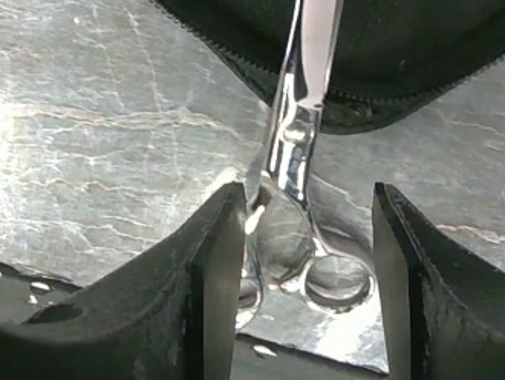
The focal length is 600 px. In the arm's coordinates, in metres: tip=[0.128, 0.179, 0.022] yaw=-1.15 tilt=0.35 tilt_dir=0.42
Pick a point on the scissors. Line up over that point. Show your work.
Scissors: pixel (280, 167)
Going straight down, the gripper lands at: (309, 182)
Error right in the image ≈ -0.007 m
Error up in the image ≈ 0.006 m
Image right, in the arm's axes = (cos(yaw), sin(yaw)) = (cos(-1.15), sin(-1.15)) = (0.408, -0.913)
Image up, in the arm's axes = (-sin(yaw), cos(yaw)) = (0.913, 0.408)
Move = error right × image right + error up × image up = -0.007 × (0.408, -0.913) + 0.006 × (0.913, 0.408) = (0.003, 0.009) m
New position = tip + move = (0.128, 0.179) + (0.003, 0.009) = (0.131, 0.188) m
Distance to move = √(0.003² + 0.009²) = 0.009 m
Lined up already (within 0.02 m)? 0.009 < 0.02, so yes
